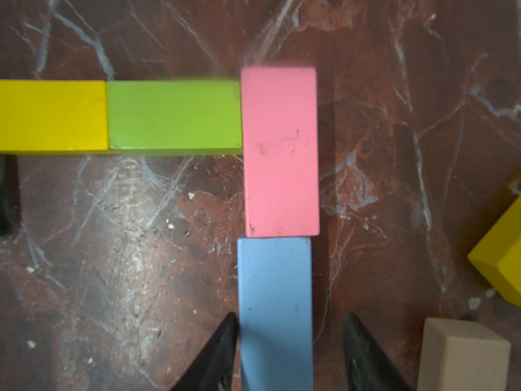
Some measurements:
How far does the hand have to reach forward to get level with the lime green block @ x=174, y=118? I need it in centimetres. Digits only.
2.4
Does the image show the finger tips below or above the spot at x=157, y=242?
below
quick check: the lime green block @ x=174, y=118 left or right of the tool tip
left
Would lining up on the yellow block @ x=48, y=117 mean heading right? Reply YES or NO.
NO
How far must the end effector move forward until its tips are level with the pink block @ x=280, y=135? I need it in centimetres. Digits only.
2.2
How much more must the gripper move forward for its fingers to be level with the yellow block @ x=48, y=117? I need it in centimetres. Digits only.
2.2
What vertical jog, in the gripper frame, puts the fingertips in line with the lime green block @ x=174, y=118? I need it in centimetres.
7.5 up
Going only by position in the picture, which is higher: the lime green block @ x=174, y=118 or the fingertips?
the lime green block @ x=174, y=118
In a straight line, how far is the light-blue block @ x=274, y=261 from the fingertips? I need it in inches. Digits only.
1.2
